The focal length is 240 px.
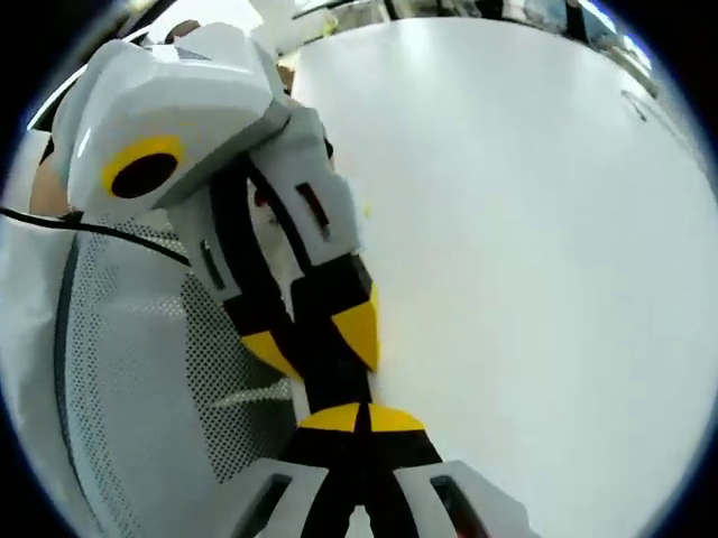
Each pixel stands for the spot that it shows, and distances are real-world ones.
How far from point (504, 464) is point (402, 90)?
0.343 metres

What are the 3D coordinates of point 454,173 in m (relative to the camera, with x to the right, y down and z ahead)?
(0.070, -0.084, 0.150)

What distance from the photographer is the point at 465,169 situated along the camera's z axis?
14.8 cm

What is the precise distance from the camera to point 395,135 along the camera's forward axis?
0.174 meters

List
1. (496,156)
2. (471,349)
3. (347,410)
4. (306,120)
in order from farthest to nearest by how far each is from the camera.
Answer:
1. (496,156)
2. (471,349)
3. (347,410)
4. (306,120)

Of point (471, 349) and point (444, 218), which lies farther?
point (444, 218)

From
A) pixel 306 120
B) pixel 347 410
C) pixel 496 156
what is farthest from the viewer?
pixel 496 156

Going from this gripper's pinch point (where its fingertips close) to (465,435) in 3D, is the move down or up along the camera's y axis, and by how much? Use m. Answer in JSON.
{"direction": "down", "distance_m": 0.032}

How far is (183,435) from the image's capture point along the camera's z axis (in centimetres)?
11.8

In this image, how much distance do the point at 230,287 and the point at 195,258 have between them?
25mm

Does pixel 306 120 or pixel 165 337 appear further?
pixel 165 337

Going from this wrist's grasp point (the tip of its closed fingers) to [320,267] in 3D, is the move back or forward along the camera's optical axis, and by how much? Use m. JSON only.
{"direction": "back", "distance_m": 0.033}

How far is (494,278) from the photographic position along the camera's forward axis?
0.415 feet

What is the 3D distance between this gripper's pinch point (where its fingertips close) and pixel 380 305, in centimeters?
4.7

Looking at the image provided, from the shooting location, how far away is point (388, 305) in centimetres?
14.2

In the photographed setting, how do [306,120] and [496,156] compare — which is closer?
[306,120]

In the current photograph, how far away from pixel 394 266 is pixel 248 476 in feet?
0.434

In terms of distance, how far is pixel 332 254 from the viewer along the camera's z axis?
9.3 centimetres

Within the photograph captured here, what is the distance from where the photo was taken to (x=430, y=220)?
0.147m

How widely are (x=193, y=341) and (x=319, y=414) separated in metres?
0.144

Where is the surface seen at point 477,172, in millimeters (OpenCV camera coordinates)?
(87, -85, 145)

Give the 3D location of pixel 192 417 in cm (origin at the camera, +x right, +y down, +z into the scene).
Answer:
(-13.4, 10.5, 13.3)

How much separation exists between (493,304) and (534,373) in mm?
52

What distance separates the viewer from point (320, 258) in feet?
0.307

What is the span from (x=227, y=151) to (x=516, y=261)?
159 mm

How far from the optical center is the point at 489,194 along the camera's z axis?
0.454ft

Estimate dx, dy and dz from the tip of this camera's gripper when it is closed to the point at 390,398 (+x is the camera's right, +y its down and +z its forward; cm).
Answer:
(0.7, 1.0, 0.0)
